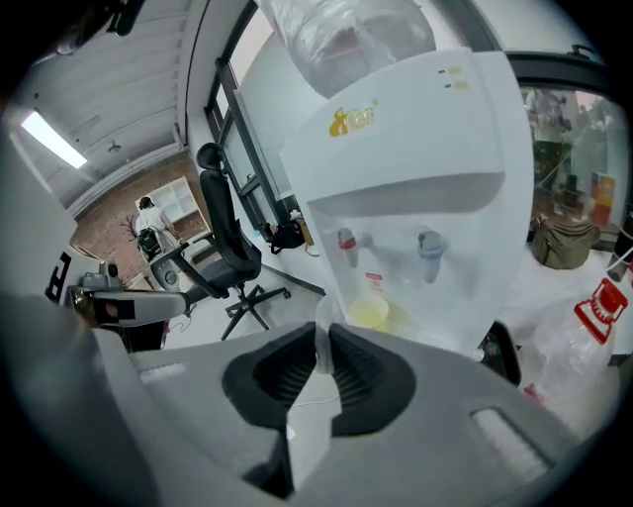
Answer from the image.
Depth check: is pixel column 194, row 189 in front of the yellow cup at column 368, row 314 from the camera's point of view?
No
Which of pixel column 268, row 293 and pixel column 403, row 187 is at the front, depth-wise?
pixel column 403, row 187
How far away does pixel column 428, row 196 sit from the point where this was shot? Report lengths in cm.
13.9
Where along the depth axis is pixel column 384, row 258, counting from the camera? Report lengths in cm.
23.4
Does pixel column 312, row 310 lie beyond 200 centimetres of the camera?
No
